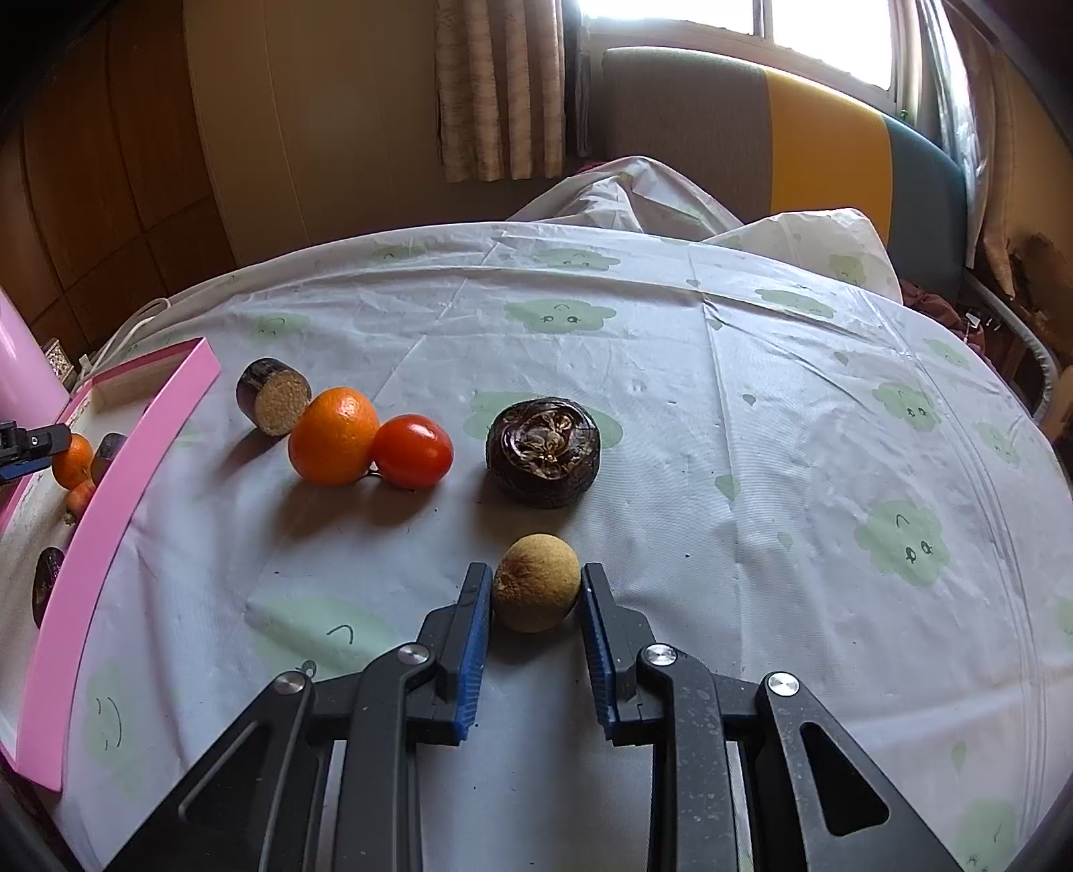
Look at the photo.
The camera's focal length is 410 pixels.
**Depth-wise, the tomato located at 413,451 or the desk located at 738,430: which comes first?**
tomato

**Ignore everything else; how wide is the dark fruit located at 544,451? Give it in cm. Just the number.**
4.0

